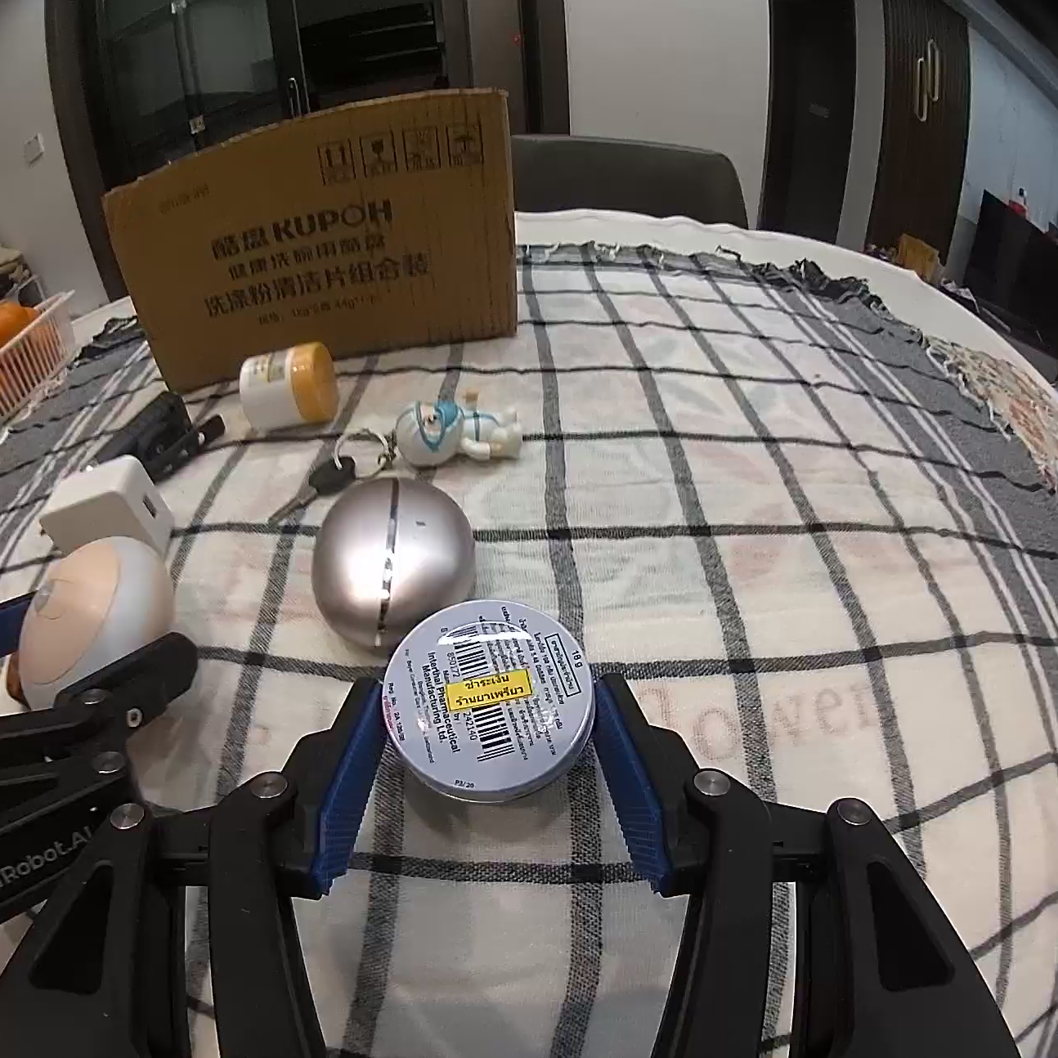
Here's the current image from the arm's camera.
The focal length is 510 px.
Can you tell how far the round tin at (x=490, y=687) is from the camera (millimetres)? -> 111 mm
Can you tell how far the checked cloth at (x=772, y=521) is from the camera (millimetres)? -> 178 mm
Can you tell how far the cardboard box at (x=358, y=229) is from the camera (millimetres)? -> 213 mm
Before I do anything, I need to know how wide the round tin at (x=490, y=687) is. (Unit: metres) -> 0.047 m
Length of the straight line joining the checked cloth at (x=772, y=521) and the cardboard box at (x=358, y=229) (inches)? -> 9.4 in
